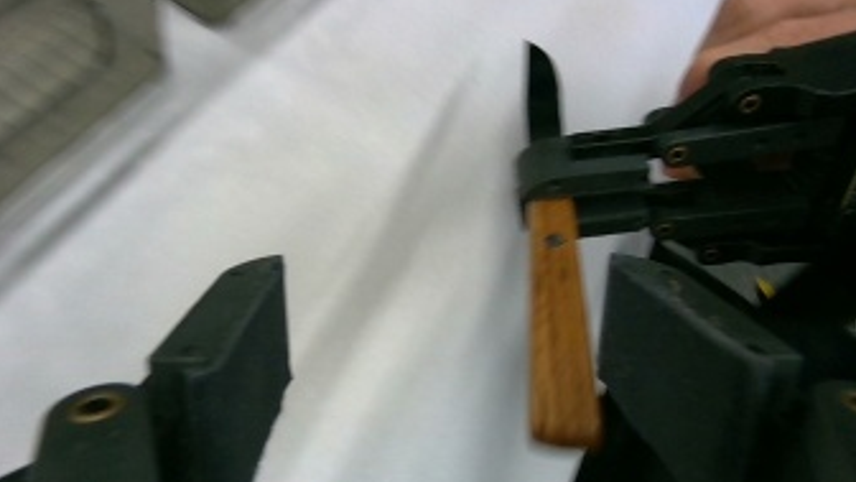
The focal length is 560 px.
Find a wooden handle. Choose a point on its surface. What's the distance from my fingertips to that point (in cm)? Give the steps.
Where the fingertips would meet: pixel (449, 292), depth: about 11.4 cm
Wooden handle: pixel (566, 411), depth: about 13.5 cm
Forward = object depth - fingertip depth = 13.5 - 11.4 = 2.1 cm
Right of the fingertips: about 3.1 cm
Down from the fingertips: about 3.1 cm
Distance = sqrt(forward^2 + right^2 + down^2) = sqrt(2.1^2 + 3.1^2 + 3.1^2) = 4.9 cm
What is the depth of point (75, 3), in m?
0.180
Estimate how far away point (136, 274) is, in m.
0.212
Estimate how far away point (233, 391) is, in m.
0.074
